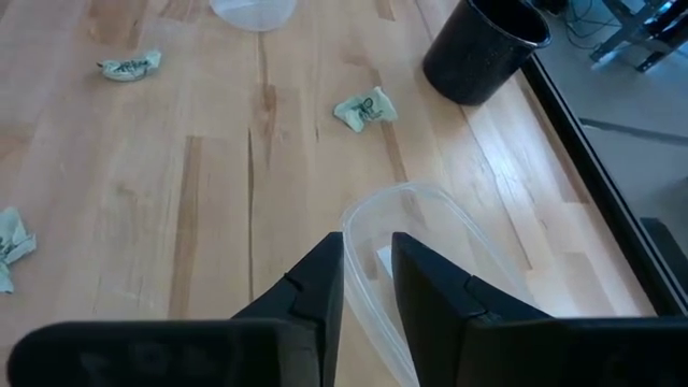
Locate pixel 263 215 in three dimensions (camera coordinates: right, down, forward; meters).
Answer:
(-0.053, 0.016, 0.239)

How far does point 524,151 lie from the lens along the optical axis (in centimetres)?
37.6

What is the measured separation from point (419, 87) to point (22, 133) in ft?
1.087

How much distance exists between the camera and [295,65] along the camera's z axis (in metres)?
0.327

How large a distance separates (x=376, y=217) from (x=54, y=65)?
10.05 inches

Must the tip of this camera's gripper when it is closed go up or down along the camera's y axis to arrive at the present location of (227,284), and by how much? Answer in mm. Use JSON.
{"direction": "down", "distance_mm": 36}

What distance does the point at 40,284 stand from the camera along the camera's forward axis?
17.8 cm

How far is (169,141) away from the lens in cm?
24.4

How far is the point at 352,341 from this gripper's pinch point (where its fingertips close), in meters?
0.128

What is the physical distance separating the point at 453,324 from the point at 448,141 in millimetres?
302

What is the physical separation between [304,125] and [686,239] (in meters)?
2.560

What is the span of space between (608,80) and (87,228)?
350.5 centimetres

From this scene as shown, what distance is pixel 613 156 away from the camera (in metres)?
2.150

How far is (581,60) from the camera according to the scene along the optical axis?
2752mm

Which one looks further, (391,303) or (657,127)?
(657,127)

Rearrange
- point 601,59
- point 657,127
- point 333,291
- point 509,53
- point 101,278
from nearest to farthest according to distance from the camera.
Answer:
point 333,291 < point 101,278 < point 509,53 < point 657,127 < point 601,59

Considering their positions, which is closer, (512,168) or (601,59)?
(512,168)

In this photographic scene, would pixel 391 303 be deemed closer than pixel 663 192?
Yes

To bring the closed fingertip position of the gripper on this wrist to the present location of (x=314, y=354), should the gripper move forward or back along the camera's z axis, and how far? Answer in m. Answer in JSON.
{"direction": "back", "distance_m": 0.054}

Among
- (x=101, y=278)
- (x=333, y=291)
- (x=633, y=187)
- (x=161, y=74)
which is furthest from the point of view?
(x=633, y=187)

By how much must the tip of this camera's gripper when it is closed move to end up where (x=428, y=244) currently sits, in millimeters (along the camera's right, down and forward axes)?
(56, 22, 162)

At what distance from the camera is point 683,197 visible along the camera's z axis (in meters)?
2.161

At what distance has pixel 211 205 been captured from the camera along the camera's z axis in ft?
0.755

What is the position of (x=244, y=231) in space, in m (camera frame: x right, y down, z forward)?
(-0.063, 0.026, 0.229)

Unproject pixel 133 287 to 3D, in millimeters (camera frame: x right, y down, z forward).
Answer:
(-114, 52, 191)

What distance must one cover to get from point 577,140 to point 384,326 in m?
0.329

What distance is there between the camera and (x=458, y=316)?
0.201 feet
